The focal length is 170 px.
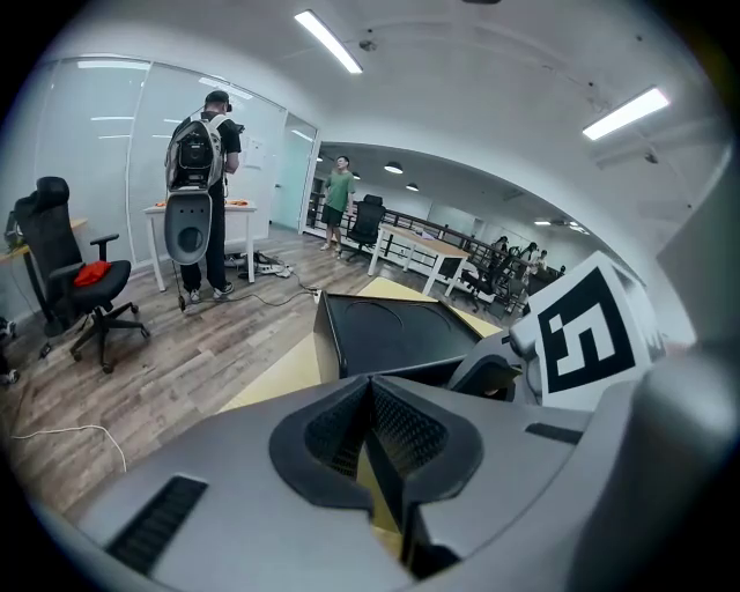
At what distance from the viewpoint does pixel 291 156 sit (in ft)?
9.285

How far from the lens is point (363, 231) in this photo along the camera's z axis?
283.7cm

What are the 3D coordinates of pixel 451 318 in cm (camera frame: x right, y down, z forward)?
(14.4, 4.3, 28.5)

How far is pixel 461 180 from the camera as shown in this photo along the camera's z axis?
3490 millimetres

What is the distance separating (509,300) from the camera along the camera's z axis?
2516 mm

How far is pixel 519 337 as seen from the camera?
93 mm

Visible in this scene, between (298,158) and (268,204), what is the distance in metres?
1.258

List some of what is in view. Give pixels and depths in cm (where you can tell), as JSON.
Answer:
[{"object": "office chair", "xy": [69, 279]}, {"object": "box", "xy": [393, 335], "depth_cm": 20.9}]

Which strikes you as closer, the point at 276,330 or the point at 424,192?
the point at 276,330

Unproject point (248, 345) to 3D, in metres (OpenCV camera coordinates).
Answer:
(-0.798, 0.341, 1.002)

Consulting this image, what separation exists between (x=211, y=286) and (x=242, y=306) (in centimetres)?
49.6

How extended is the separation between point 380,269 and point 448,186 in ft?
9.632

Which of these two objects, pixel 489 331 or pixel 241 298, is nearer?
pixel 489 331

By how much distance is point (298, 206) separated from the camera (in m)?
3.487

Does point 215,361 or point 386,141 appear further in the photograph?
point 386,141

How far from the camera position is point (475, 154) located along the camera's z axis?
214.7cm

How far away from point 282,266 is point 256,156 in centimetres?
192.1

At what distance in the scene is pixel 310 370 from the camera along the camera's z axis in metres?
0.213
